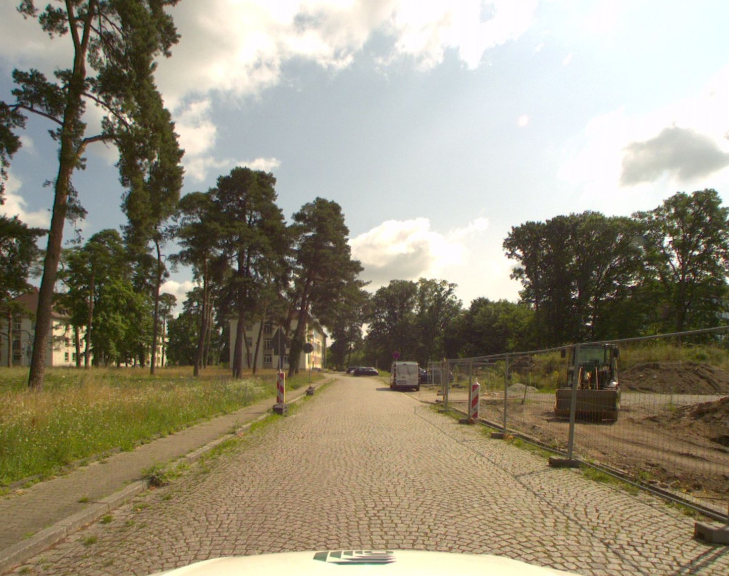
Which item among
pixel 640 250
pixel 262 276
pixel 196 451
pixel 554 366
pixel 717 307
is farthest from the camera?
pixel 640 250

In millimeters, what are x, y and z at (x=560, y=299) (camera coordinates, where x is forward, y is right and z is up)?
(81103, 31415, -2235)

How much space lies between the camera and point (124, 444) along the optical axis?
834 cm

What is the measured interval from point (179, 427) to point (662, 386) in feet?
96.2

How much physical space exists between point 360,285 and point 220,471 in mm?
50012

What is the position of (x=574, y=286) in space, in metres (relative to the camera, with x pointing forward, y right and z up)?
(79.35, 32.88, -0.22)

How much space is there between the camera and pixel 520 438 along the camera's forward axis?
404 inches

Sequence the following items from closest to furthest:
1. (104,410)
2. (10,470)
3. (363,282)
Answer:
(10,470) < (104,410) < (363,282)

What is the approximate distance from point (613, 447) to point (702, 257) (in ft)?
226

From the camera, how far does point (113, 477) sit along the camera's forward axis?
6.19 m

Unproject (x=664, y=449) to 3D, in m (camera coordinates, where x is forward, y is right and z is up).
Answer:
(10.70, 6.62, -3.56)

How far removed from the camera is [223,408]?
1531 cm

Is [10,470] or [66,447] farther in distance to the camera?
[66,447]

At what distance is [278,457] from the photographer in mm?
7884

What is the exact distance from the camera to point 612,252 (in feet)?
257

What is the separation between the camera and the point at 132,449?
329 inches

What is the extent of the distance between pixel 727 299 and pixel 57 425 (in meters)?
75.5

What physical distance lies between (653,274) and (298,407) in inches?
2765

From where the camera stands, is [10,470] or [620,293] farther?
[620,293]

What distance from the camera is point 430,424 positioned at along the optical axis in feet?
42.8

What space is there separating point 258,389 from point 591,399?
13.4m

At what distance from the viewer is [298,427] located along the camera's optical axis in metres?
12.1
